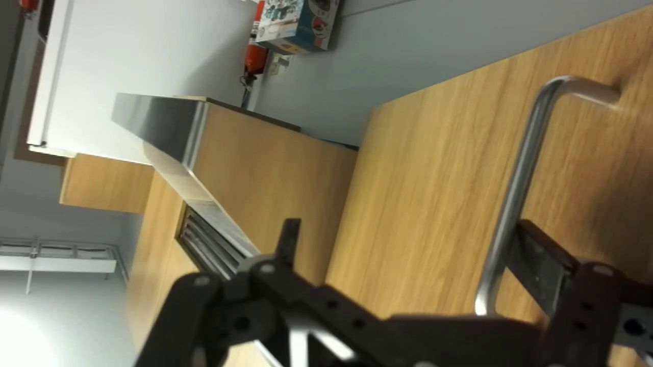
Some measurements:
Guess how far the range hood @ (158, 122) is from the lens.
A: 246 mm B: 533 mm C: 52 mm D: 113 mm
B
Guess how far the spot at pixel (55, 285) is from the lens.
A: 2604 mm B: 1315 mm
A
Guess how far the spot at pixel (283, 237) is from the lens.
A: 69 mm B: 134 mm C: 258 mm D: 499 mm
B
Guess how far the spot at pixel (260, 215) is from the lens.
A: 452 mm B: 1127 mm C: 714 mm D: 286 mm
A
Guess how far the spot at pixel (190, 164) is from the lens.
A: 227 mm B: 412 mm
B
Guess how far the spot at pixel (93, 245) is from the lens.
A: 1611 mm B: 3104 mm
B
If you measured straight from the spot at pixel (283, 237) to the range hood @ (158, 122) with a ruler, what would you get?
A: 216 mm B: 471 mm
B
How distant is the spot at pixel (190, 164) from the spot at pixel (93, 245)?
A: 5324 mm B: 3281 mm
B
